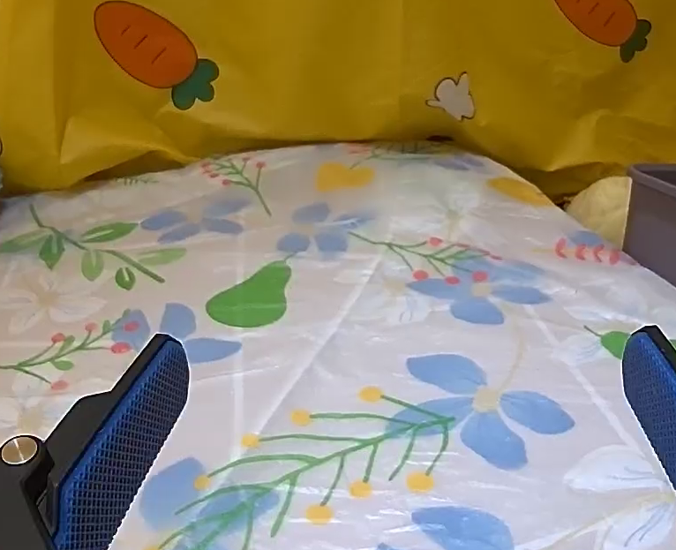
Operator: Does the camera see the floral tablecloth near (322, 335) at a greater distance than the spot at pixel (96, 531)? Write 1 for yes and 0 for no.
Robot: 1
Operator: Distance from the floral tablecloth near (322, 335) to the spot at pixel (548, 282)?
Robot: About 17.9 centimeters
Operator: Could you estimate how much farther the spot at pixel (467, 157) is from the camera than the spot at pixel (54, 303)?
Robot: About 21.3 centimeters
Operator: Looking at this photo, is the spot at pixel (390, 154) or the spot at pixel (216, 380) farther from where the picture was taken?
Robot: The spot at pixel (390, 154)
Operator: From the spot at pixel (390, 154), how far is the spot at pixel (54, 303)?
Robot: About 38.6 centimeters
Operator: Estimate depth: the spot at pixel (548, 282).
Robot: About 39.4 centimeters
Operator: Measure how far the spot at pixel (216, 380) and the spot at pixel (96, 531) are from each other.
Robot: About 24.7 centimeters
